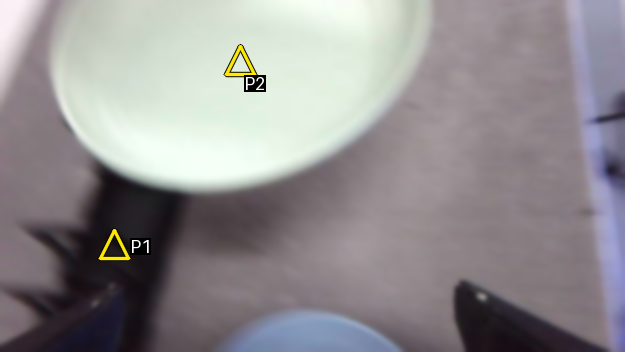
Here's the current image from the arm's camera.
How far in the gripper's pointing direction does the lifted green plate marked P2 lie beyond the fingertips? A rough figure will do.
about 221 millimetres
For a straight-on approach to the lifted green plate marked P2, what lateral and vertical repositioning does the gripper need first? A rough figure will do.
left by 33 millimetres and up by 45 millimetres
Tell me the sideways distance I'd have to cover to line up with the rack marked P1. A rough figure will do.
left by 156 millimetres
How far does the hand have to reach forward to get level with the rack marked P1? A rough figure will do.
about 282 millimetres
